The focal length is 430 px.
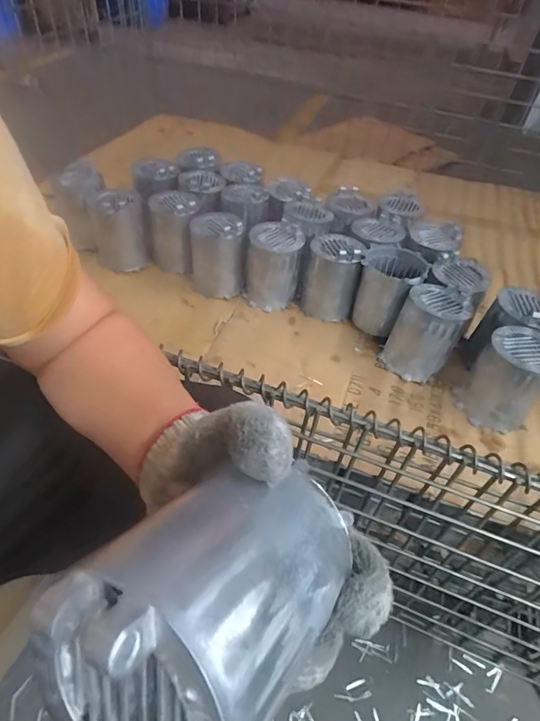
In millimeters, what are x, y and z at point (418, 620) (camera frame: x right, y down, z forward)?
(225, 394, 660)

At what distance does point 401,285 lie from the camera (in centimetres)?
60.8

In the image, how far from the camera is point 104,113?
47.23 inches

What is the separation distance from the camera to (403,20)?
73.76 inches

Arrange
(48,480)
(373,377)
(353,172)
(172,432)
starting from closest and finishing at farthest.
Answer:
1. (172,432)
2. (48,480)
3. (373,377)
4. (353,172)

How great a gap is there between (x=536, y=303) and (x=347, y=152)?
0.922 m

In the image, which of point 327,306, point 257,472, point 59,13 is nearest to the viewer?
point 257,472

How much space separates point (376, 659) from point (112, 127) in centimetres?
139.9

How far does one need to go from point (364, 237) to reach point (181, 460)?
0.546 metres

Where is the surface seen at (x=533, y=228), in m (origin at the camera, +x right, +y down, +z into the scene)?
(0.573, -0.286, 0.952)

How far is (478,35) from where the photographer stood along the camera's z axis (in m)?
1.285

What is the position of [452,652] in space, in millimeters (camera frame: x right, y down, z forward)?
(309, 492, 736)

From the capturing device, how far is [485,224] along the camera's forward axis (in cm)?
102.0

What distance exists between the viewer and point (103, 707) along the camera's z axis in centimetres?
15.4

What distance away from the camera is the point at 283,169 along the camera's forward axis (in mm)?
1273

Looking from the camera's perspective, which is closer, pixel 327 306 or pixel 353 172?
pixel 327 306

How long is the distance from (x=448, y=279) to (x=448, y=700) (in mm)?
658

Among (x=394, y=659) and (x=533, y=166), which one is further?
(x=533, y=166)

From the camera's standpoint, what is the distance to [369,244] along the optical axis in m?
0.681

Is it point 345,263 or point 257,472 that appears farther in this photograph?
point 345,263

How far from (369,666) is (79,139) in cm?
139.9

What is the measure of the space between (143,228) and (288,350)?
329mm

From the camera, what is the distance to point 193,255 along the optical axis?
707 mm
